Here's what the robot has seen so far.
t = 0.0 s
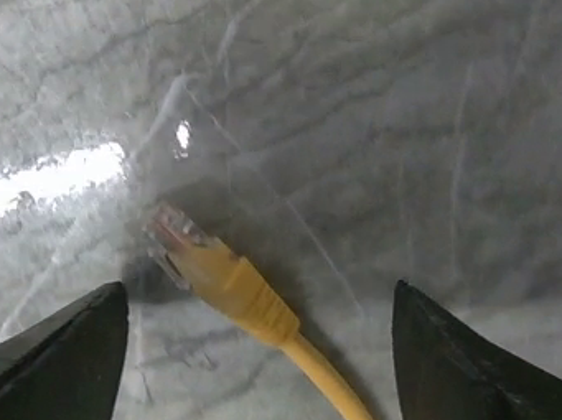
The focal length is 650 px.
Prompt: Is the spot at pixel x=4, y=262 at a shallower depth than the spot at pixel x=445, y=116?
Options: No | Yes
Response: No

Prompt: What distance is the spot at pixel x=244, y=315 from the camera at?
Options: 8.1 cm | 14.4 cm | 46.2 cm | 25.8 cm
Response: 14.4 cm

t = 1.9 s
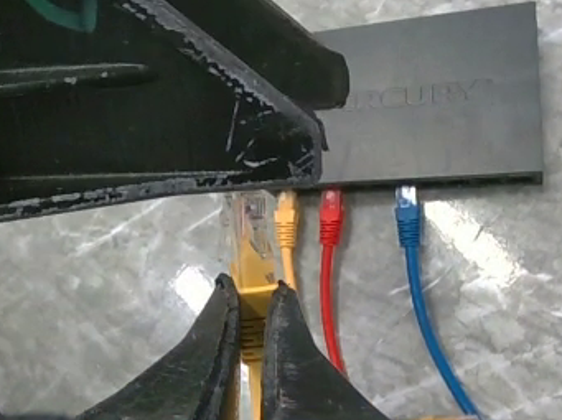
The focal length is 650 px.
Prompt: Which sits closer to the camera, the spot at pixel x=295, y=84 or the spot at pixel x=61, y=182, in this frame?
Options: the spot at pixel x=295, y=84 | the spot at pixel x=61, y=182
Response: the spot at pixel x=61, y=182

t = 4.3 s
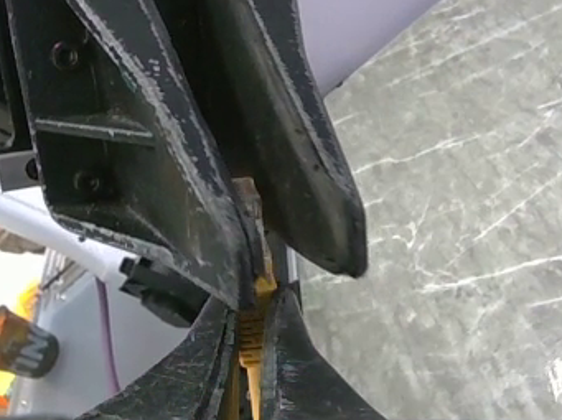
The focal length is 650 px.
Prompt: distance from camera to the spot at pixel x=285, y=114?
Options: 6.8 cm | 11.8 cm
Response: 11.8 cm

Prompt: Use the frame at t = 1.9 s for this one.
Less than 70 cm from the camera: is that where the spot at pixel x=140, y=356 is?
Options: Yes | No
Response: Yes

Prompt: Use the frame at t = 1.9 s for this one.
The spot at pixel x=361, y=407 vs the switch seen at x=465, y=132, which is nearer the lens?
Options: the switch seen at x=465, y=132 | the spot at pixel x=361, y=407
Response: the spot at pixel x=361, y=407

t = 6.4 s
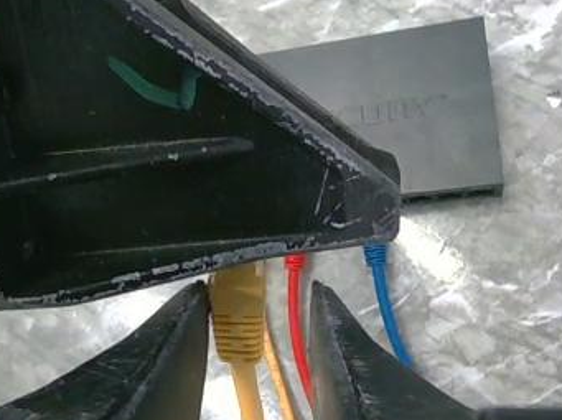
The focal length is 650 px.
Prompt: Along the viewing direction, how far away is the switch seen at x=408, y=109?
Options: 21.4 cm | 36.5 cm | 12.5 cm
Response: 36.5 cm

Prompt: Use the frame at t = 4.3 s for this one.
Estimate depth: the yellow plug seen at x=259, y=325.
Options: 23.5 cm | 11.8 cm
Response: 11.8 cm

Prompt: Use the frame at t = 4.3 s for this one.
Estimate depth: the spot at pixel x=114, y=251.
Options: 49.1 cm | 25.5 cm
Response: 49.1 cm

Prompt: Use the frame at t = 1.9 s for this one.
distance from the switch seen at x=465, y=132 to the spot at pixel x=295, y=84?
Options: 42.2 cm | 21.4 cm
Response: 21.4 cm

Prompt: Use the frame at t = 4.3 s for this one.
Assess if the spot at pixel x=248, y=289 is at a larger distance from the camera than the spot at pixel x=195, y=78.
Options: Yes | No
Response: No

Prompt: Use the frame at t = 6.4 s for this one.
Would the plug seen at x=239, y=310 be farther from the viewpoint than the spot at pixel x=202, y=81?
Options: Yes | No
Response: Yes

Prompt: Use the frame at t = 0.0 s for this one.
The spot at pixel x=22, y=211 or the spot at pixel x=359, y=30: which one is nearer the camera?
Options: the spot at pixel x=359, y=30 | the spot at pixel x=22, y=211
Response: the spot at pixel x=359, y=30

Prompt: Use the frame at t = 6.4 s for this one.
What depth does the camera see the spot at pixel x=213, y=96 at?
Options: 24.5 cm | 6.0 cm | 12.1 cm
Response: 12.1 cm

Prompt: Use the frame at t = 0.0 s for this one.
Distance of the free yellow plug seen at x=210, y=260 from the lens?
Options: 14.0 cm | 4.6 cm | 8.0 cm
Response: 14.0 cm

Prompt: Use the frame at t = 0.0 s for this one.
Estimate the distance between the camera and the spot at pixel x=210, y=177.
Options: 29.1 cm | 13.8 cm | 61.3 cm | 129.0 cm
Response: 13.8 cm

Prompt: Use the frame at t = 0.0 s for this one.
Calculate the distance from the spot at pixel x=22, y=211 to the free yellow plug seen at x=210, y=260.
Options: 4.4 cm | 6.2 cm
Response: 4.4 cm

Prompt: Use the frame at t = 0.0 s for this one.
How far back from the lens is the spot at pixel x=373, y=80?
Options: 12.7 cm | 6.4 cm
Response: 12.7 cm

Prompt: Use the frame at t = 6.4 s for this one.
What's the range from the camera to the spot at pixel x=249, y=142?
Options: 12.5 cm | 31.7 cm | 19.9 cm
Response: 12.5 cm

